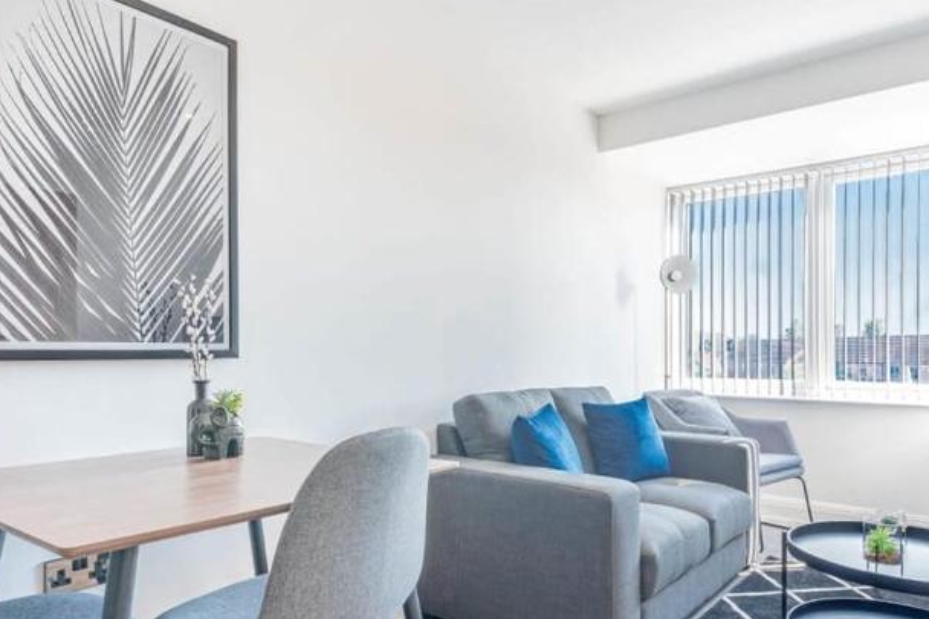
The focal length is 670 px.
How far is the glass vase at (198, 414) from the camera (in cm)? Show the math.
Opposite edges: (200, 380), (196, 458)
Actual size ~ 21.4 cm
Apparent size = sqrt((200 - 196)**2 + (458 - 380)**2) = 78 px
Distance from the camera = focal length * actual size / apparent size = 670 * 21.4 / 78 = 183.8 cm
